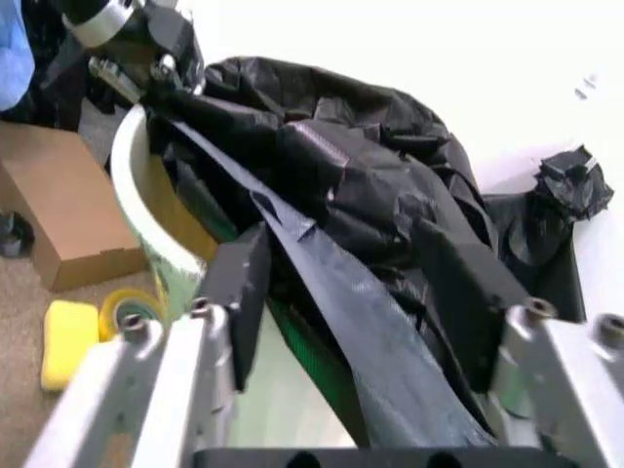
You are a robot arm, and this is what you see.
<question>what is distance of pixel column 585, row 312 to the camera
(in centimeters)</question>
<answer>40.0</answer>
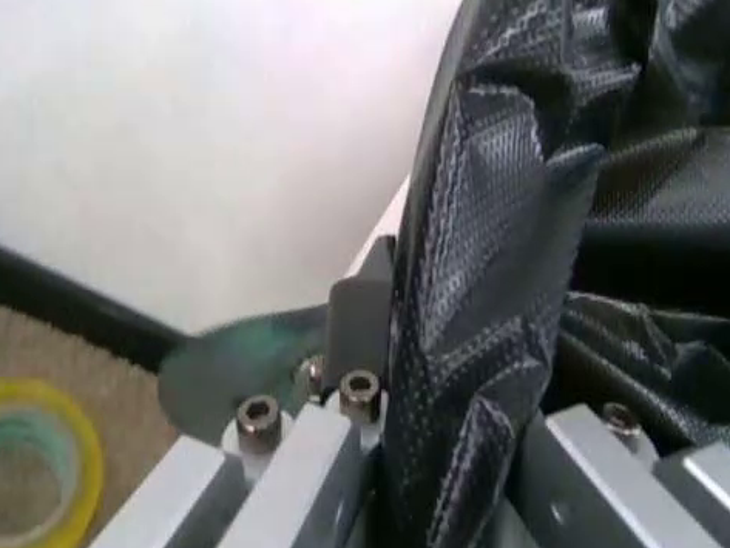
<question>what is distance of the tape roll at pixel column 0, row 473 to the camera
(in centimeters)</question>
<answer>38.0</answer>
